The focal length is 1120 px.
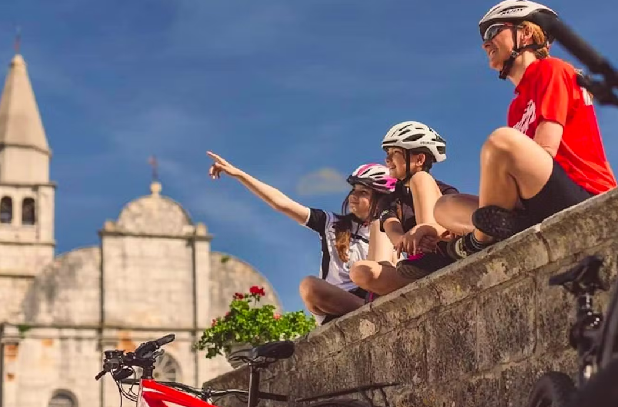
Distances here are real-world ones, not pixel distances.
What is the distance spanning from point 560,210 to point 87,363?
2899 centimetres

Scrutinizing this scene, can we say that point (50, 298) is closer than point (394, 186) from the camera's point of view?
No

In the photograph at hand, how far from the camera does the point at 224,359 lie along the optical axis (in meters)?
30.8

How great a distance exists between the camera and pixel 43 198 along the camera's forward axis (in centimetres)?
3522

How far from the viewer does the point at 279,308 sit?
3326cm

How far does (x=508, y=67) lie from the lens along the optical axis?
13.5 feet

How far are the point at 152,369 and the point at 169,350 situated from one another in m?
27.6

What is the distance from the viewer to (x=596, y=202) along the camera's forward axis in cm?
316

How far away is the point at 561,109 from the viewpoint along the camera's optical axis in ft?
12.5

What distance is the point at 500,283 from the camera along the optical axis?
146 inches

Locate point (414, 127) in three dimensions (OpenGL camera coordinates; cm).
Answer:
(49, 35, -518)

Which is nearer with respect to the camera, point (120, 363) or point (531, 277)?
point (531, 277)

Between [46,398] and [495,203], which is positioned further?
[46,398]

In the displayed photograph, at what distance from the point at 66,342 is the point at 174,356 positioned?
10.1 feet

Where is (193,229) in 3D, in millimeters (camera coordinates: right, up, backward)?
(-3510, -779, -34086)

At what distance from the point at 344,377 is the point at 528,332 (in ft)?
4.90

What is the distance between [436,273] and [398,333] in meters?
0.48

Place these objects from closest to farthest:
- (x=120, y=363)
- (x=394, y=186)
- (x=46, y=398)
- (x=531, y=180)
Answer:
(x=531, y=180) → (x=120, y=363) → (x=394, y=186) → (x=46, y=398)

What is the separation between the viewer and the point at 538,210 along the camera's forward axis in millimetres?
3610

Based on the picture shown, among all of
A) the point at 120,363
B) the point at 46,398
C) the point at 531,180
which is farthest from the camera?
the point at 46,398

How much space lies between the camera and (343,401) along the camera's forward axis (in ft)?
11.1

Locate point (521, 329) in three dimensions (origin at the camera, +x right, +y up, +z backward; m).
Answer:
(0.69, -0.41, -3.61)

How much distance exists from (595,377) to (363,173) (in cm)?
380
